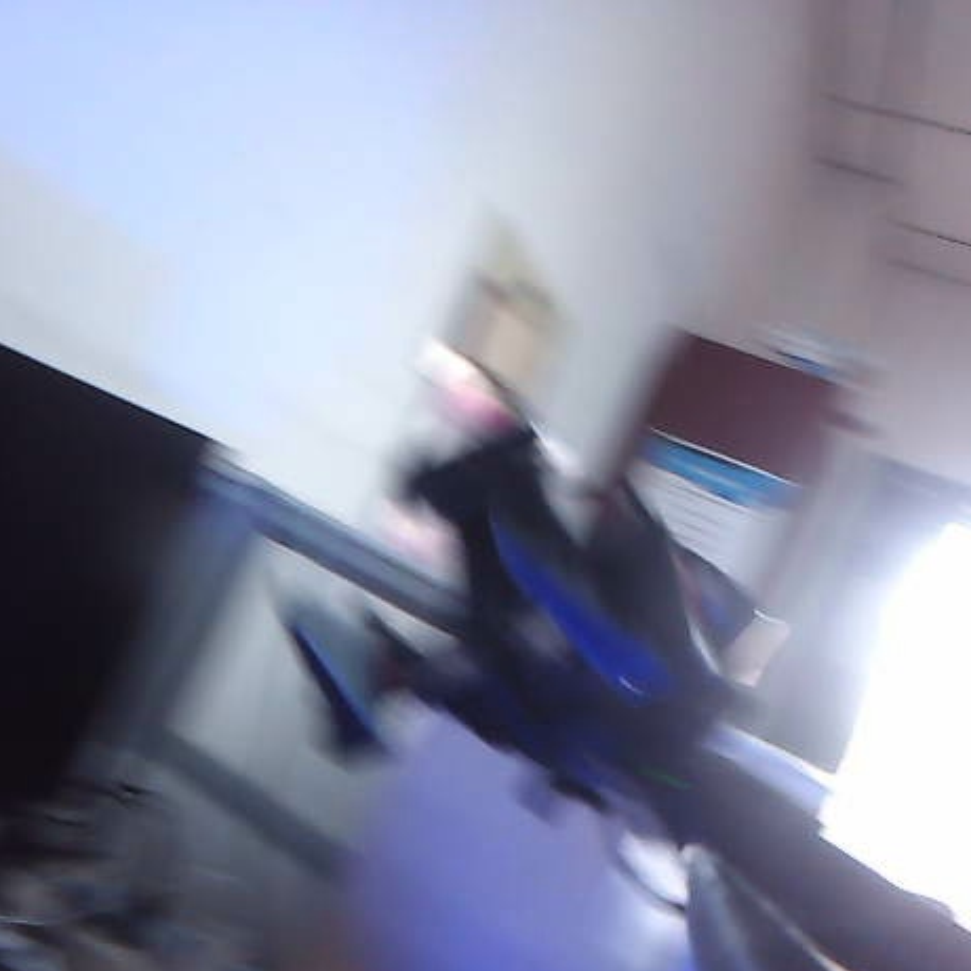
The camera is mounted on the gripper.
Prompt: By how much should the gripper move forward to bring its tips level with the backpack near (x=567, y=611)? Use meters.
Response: 0.198

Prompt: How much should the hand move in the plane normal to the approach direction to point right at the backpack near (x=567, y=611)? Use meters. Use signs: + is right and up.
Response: +0.058, -0.105

